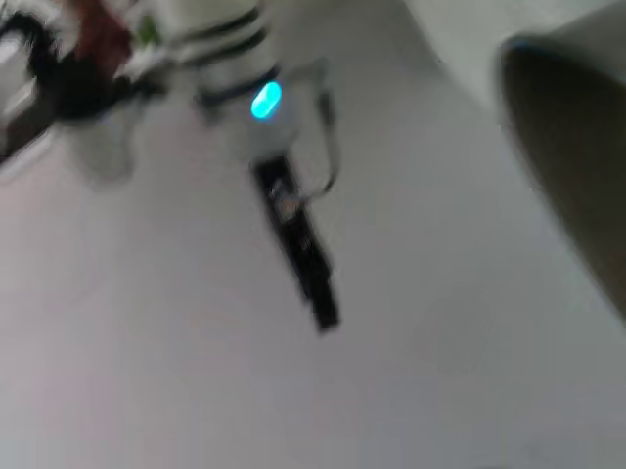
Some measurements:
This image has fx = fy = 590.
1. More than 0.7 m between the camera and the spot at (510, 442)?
no
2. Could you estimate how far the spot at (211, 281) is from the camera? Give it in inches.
25.9 in
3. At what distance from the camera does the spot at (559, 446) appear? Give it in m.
0.469 m
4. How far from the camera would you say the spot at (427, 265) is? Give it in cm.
57.6 cm
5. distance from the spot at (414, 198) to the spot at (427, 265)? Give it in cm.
7.7 cm
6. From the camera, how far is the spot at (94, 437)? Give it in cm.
62.0 cm
